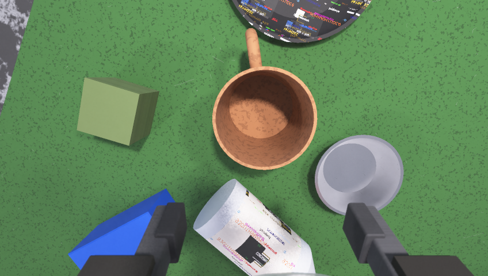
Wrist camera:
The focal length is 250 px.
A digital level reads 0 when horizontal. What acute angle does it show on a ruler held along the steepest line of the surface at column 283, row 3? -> 0°
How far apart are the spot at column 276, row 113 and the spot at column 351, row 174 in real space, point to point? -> 116 mm
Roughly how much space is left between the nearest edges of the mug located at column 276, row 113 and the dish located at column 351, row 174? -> 41 mm
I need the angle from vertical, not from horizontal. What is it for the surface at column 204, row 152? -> 90°
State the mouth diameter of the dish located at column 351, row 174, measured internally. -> 87 mm
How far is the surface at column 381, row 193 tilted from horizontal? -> 65°
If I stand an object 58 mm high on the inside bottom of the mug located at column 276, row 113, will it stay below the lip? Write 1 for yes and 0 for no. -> 1
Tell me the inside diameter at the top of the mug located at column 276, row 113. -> 77 mm
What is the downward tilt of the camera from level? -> 76°
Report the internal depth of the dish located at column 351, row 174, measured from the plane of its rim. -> 27 mm
